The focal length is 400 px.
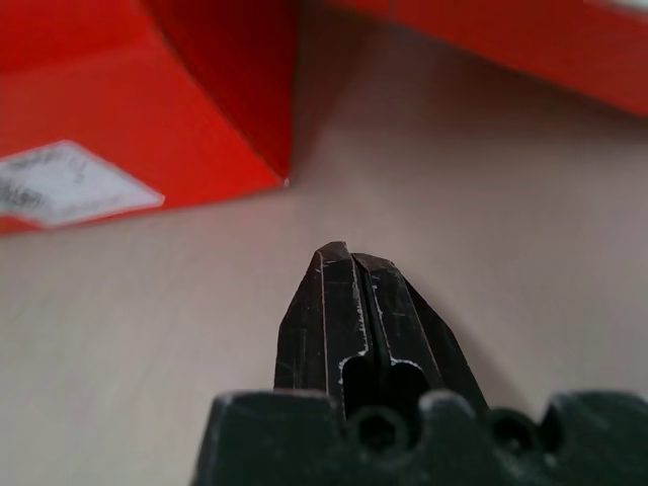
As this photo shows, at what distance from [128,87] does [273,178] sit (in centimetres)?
4.7

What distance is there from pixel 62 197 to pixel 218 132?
0.204 ft

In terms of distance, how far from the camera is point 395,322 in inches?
2.73

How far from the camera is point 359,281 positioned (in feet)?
0.27

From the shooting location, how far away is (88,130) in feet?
0.31

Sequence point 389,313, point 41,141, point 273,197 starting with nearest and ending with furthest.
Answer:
point 389,313 < point 41,141 < point 273,197

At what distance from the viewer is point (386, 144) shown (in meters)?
0.12

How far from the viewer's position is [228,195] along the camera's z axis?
0.421 ft

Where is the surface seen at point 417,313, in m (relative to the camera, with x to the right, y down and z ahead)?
(0.018, 0.013, 0.075)

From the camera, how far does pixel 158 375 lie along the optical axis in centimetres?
11.2

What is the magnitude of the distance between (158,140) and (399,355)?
7.8 centimetres

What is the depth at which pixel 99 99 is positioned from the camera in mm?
87

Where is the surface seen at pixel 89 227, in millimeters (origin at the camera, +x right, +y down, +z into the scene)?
(-83, -6, 144)

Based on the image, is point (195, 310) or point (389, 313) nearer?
point (389, 313)

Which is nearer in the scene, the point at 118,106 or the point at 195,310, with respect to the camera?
the point at 118,106

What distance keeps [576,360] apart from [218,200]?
4.20 inches

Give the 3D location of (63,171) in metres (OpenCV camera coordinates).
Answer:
(-0.071, -0.020, 0.111)

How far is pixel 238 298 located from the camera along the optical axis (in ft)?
0.38

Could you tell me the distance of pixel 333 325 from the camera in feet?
0.22

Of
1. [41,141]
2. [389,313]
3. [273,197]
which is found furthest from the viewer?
[273,197]

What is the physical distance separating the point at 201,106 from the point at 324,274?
47 mm

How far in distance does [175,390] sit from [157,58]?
0.08 metres

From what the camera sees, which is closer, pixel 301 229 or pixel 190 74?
pixel 190 74
